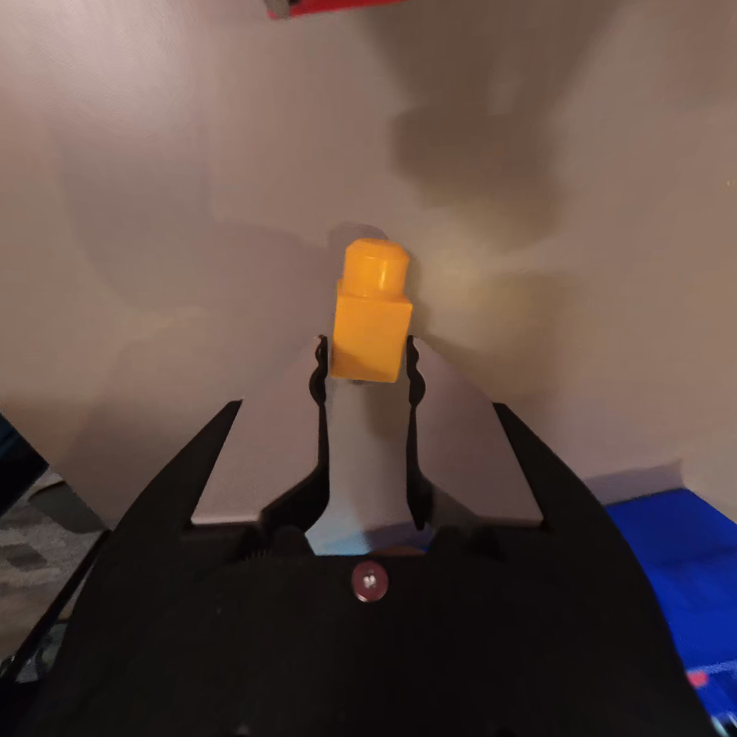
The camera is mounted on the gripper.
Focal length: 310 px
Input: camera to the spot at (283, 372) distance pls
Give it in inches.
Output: Around 4.2 inches.
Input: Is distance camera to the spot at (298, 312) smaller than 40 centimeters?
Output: yes
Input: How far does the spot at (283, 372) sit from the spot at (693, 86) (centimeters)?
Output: ~19.5 centimeters
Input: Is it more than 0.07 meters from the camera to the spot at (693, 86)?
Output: yes
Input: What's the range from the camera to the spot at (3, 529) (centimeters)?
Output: Depth: 129.8 centimeters.
